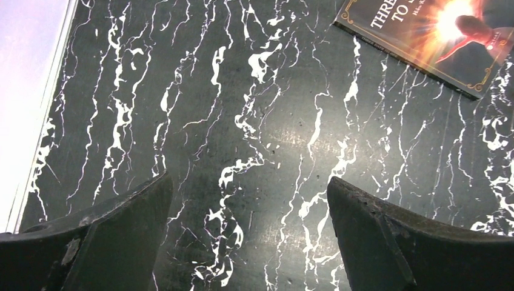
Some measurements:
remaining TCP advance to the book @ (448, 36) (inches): 9.3
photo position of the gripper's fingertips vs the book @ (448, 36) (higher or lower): lower
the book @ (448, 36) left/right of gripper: right
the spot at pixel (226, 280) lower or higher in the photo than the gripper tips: lower
